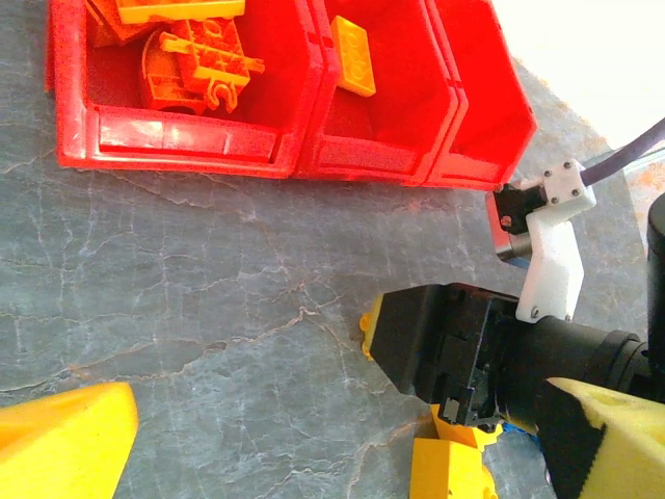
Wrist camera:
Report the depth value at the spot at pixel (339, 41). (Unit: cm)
32.0 cm
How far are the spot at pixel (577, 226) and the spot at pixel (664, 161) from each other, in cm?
37.4 cm
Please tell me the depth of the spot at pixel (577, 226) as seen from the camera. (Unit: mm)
555 mm
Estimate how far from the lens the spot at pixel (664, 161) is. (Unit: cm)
75.5 cm
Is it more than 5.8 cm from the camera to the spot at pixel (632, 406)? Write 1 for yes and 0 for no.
1
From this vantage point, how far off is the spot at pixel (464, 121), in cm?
41.3 cm
